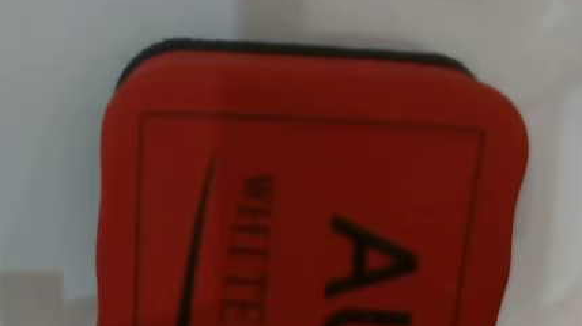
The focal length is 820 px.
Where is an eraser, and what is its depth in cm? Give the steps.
Location: (303, 273)
Endpoints: (96, 274), (502, 295)
Size in pixels = sqrt((502 - 96)^2 + (295 - 274)^2) = 407 px
Actual size ≈ 5.4 cm
Depth = focal length * actual size / size in pixels = 820 * 5.4 / 407 = 10.9 cm
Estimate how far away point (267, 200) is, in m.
0.107
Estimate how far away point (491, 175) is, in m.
0.105
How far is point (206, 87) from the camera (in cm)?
10.4
